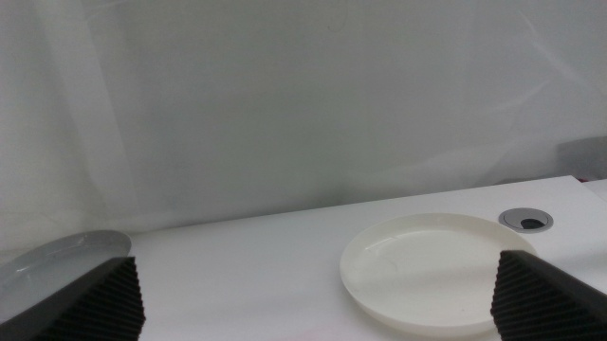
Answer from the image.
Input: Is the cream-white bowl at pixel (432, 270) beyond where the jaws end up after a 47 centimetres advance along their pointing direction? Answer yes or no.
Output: no
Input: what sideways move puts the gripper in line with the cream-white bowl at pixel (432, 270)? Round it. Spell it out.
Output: right by twelve centimetres
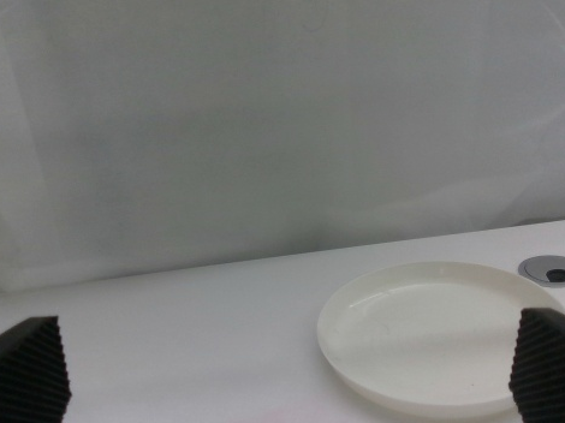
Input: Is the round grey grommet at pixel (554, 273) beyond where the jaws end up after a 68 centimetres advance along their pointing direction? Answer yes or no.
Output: no
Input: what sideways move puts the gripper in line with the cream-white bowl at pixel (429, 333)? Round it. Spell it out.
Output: right by twelve centimetres
